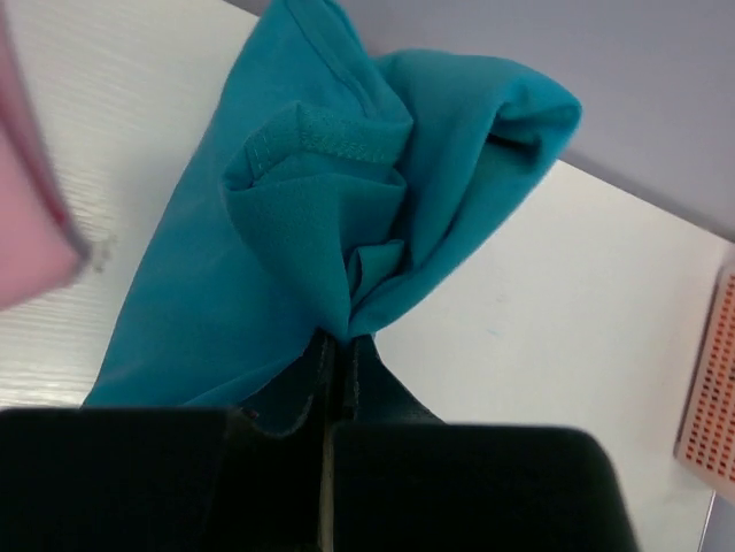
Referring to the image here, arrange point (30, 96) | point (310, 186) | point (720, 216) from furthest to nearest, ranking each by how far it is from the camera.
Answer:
point (720, 216)
point (30, 96)
point (310, 186)

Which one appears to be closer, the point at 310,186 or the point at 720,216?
the point at 310,186

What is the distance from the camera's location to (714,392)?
579 mm

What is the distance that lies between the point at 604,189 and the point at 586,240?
6.0cm

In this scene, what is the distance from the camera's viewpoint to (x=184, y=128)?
0.935 ft

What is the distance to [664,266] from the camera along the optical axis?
549mm

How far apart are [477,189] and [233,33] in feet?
0.78

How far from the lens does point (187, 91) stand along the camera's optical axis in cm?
28.3

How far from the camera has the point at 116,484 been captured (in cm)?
3.0

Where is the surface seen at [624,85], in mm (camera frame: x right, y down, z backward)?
(201, -150, -345)

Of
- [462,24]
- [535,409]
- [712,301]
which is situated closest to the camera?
[462,24]

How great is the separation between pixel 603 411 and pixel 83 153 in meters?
0.57

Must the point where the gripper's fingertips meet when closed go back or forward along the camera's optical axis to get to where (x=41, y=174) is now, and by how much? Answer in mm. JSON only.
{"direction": "forward", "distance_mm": 98}

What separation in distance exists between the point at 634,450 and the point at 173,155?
24.72 inches

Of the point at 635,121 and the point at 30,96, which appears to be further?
the point at 635,121

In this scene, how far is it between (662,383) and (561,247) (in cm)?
28.0

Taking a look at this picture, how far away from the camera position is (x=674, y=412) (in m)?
0.61

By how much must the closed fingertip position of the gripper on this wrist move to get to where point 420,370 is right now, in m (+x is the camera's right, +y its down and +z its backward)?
(0.055, 0.063, -0.248)

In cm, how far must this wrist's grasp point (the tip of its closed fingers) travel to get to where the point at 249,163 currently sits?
6.1

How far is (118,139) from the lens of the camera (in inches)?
10.61

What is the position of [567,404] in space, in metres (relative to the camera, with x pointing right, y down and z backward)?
(0.226, 0.140, -0.498)

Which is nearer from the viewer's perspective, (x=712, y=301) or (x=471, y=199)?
(x=471, y=199)

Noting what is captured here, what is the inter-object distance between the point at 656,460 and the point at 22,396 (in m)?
0.71

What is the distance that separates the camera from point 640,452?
22.88 inches

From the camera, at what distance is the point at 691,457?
59.1 centimetres

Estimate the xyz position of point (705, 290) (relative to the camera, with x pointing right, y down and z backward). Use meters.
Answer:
(0.460, 0.015, -0.601)

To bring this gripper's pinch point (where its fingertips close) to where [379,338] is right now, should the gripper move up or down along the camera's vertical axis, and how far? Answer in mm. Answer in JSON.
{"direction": "down", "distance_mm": 32}
